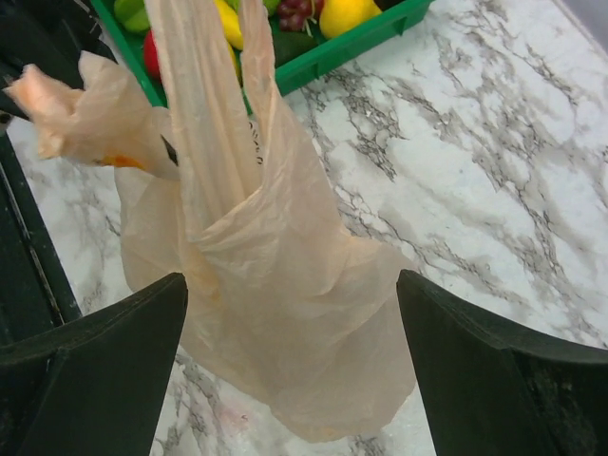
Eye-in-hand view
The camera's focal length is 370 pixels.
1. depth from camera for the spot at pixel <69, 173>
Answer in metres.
approximately 0.443 metres
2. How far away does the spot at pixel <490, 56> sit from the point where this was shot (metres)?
approximately 0.476 metres
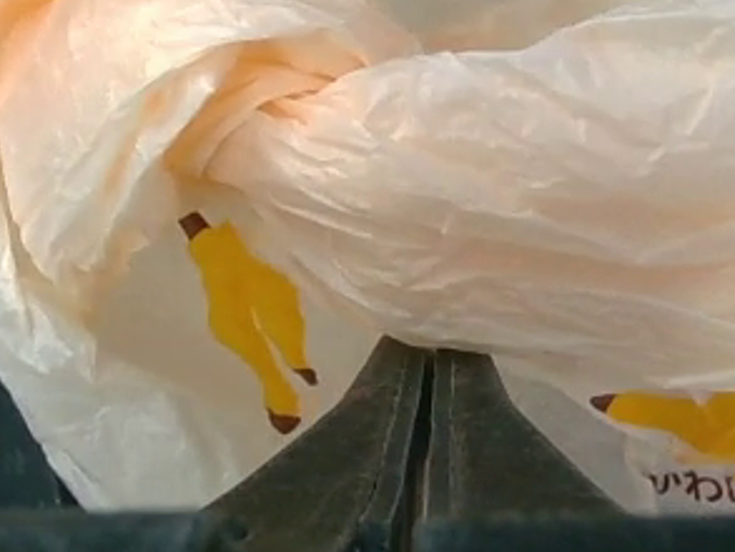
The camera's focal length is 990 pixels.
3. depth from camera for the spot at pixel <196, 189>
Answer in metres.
approximately 0.116 metres
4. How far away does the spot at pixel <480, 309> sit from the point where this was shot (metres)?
approximately 0.112 metres
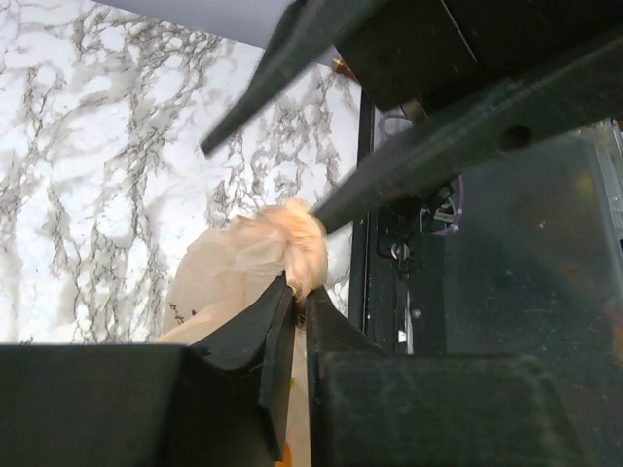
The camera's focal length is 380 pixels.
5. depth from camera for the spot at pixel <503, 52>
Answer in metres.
approximately 0.124 metres
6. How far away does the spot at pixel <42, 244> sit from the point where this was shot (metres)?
approximately 0.475 metres
